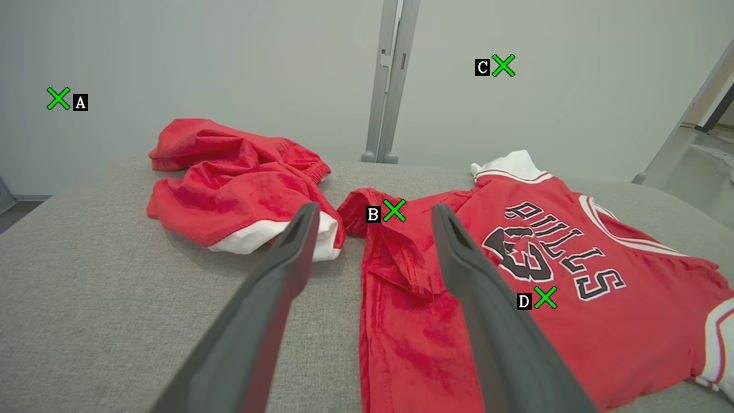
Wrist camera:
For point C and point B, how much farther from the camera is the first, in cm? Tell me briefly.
42.6 cm behind.
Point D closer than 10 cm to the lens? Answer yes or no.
No.
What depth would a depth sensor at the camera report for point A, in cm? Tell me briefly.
Roughly 61.5 cm from the viewpoint.
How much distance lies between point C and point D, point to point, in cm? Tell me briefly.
They're about 65.9 cm apart.
